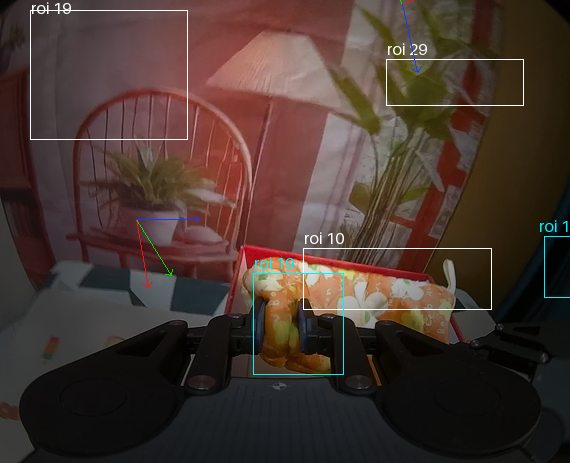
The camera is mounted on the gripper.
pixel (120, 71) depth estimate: 35.0 centimeters
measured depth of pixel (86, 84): 34.5 centimeters
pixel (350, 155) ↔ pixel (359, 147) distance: 2.5 centimeters
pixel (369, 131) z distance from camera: 46.3 centimeters
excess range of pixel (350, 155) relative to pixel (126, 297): 10.3 centimeters
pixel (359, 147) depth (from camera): 48.1 centimeters
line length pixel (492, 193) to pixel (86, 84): 94.2 centimeters
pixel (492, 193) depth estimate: 50.1 centimeters
